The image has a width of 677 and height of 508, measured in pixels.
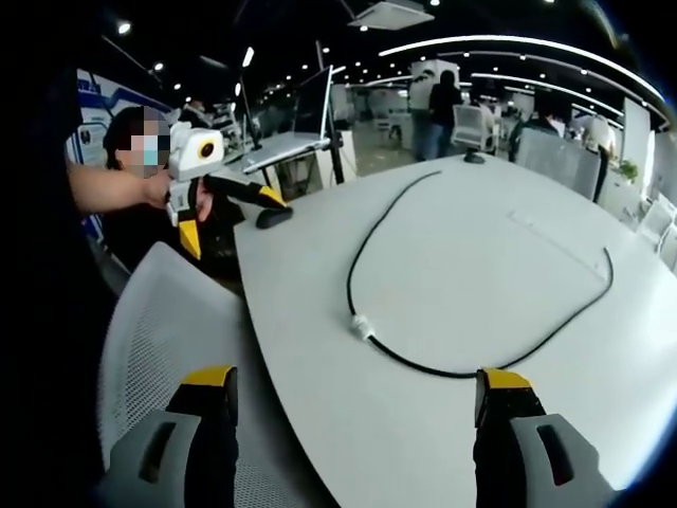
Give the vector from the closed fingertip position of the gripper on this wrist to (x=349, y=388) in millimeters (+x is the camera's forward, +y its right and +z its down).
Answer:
(89, -3, 74)

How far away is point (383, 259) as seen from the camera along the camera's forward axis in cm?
37.3

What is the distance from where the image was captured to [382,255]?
0.383 m

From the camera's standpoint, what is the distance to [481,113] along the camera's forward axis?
190.0cm

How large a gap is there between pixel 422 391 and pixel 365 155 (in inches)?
161.73

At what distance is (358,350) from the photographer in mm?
251

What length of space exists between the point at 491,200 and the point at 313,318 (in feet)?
1.768

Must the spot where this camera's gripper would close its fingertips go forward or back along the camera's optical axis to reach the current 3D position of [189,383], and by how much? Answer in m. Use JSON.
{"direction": "back", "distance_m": 0.054}

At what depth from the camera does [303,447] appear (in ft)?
0.539

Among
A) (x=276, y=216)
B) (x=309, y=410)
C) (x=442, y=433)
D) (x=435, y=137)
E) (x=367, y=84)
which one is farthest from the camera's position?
(x=367, y=84)

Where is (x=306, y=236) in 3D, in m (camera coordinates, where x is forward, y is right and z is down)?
(0.465, -0.089, -0.055)

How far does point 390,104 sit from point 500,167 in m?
4.252

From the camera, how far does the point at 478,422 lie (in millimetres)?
60

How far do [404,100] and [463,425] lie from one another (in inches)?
195.85

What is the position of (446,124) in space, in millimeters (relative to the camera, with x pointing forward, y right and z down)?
(2384, 1323, -1856)

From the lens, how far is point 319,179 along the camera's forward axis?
2003 mm

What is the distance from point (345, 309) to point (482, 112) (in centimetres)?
298.9

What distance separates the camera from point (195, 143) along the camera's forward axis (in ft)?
0.639

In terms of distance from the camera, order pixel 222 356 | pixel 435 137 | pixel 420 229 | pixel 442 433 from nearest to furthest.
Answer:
pixel 442 433
pixel 222 356
pixel 420 229
pixel 435 137

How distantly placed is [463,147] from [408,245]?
2.870 m

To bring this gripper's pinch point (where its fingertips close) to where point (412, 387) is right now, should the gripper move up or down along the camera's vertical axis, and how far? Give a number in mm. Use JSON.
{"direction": "down", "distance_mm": 71}

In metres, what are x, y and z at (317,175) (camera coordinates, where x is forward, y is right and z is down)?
(1.994, -0.288, -0.825)

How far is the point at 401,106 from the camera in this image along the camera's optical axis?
371.0cm

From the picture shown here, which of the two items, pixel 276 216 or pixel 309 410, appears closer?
pixel 309 410

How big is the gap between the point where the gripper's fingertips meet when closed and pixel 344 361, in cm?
12.8

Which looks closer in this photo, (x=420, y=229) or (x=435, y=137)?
(x=420, y=229)
